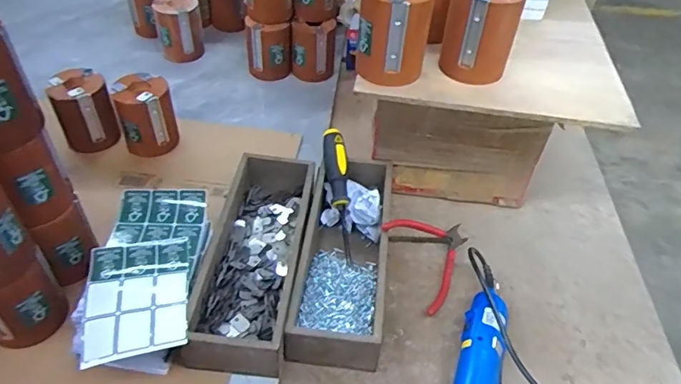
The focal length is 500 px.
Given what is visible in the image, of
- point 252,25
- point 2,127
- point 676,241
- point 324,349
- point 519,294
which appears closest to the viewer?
point 2,127

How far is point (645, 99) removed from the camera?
2.07m

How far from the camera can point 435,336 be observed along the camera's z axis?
0.58 meters

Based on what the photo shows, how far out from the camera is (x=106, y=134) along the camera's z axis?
773 millimetres

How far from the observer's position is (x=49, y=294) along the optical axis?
0.53 metres

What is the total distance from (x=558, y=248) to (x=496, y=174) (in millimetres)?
131

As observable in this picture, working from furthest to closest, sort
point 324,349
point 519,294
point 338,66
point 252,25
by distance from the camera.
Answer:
point 338,66, point 252,25, point 519,294, point 324,349

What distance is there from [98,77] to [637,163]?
1.80 m

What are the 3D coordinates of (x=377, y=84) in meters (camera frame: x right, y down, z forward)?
(0.043, -0.124, 0.581)

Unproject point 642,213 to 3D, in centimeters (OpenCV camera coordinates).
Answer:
(99.5, 7.0, 166.2)

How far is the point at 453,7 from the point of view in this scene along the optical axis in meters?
0.57

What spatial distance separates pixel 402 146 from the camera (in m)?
0.70

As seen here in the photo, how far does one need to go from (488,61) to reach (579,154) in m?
0.32

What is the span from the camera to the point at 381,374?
1.808 ft

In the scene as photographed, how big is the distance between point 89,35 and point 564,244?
0.96 meters

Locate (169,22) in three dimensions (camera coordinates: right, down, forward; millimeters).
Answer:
(-312, -308, 917)

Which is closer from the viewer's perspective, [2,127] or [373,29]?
[2,127]

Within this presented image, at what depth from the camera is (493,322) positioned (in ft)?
1.83

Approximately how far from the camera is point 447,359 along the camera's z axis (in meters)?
0.56

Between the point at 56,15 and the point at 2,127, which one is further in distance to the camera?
the point at 56,15

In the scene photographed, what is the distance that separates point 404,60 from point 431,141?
147 millimetres

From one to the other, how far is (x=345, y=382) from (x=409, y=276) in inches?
6.48

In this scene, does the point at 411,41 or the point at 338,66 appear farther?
the point at 338,66
